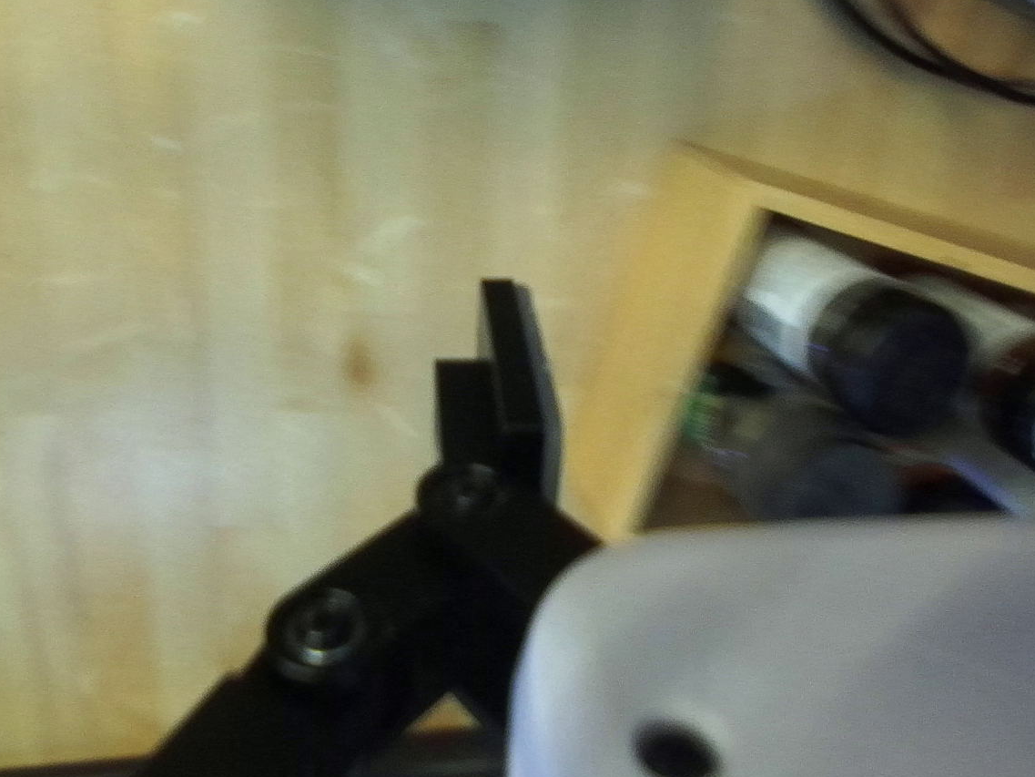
Width of the black-lidded jar at pixel (850, 327) please. Use mm.
41 mm.

Whats the length of the black-lidded jar at pixel (850, 327)
Use mm.
76 mm.

Let me know the depth of the black-lidded jar at pixel (850, 327). Use mm.
294 mm.

